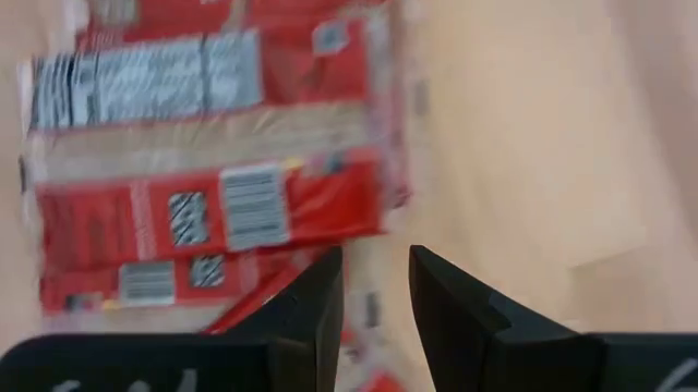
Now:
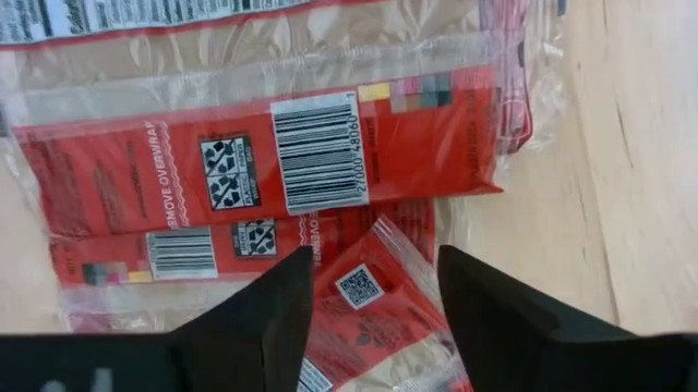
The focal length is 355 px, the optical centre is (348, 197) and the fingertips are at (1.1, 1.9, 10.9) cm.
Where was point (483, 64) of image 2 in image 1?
[368, 145]
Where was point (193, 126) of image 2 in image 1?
[165, 184]
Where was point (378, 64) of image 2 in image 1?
[295, 145]
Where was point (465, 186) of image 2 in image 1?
[359, 229]
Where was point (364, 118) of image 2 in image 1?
[286, 179]
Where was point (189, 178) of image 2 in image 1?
[158, 221]
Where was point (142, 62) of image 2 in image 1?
[133, 142]
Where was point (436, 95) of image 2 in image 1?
[335, 165]
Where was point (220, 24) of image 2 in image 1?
[190, 118]
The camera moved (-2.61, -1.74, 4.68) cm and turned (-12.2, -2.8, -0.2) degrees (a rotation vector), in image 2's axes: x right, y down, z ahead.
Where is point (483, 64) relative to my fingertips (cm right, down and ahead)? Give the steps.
Same point in image 1: (368, 145)
Lens distortion: small
Without the rotation = (368, 145) rotated by (12.2, 2.8, 0.2) degrees = (387, 64)
Disparity in x = 387 - 483 = -96 px
Pixels from centre = 387 - 348 = 39 px
Depth = (focal length * move right - pixels from centre * move ahead) / disparity = (355 * (-2.61) - 39 * 4.68) / (-96) = (-926.55 - 182.52) / (-96) = -1109.07 / (-96) = 11.6 cm
Right of the camera = (x - centre x) * depth / focal length = (483 - 348) * 11.6 / 355 = 4.4 cm
Down from the camera = (y - centre y) * depth / focal length = (64 - 197) * 11.6 / 355 = -4.3 cm
From the fingertips = (right, down, depth) - fingertips = (4.4, -4.3, 11.6) - (1.1, 1.9, 10.9) = (3.3, -6.2, 0.7) cm
Is that point where the fingertips would close? no
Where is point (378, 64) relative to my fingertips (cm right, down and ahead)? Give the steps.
Same point in image 1: (295, 145)
Lens distortion: small
Without the rotation = (295, 145) rotated by (12.2, 2.8, 0.2) degrees = (311, 64)
Disparity in x = 311 - 378 = -67 px
Pixels from centre = 311 - 348 = -37 px
Depth = (focal length * move right - pixels from centre * move ahead) / disparity = (355 * (-2.61) - (-37) * 4.68) / (-67) = (-926.55 - (-173.16)) / (-67) = -753.39 / (-67) = 11.2 cm
Right of the camera = (x - centre x) * depth / focal length = (378 - 348) * 11.2 / 355 = 0.9 cm
Down from the camera = (y - centre y) * depth / focal length = (64 - 197) * 11.2 / 355 = -4.2 cm
From the fingertips = (right, down, depth) - fingertips = (0.9, -4.2, 11.2) - (1.1, 1.9, 10.9) = (-0.2, -6.1, 0.3) cm
Is that point where the fingertips would close? no
